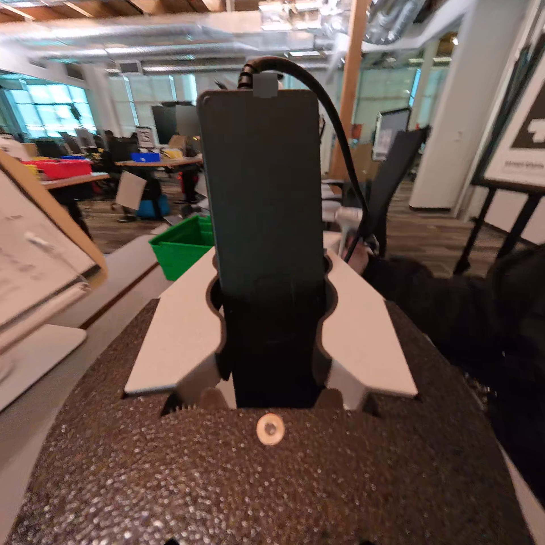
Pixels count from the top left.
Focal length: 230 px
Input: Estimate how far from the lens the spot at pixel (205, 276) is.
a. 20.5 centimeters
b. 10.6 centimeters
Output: b
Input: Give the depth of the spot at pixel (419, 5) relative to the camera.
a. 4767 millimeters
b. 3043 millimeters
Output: b
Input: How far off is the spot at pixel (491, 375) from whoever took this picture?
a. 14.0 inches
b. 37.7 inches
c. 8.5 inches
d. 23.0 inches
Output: a
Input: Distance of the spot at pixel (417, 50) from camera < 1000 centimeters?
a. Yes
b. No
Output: a
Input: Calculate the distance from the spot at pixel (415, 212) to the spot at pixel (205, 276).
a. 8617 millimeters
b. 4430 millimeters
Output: b
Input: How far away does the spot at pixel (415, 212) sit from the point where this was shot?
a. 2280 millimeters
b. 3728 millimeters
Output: b
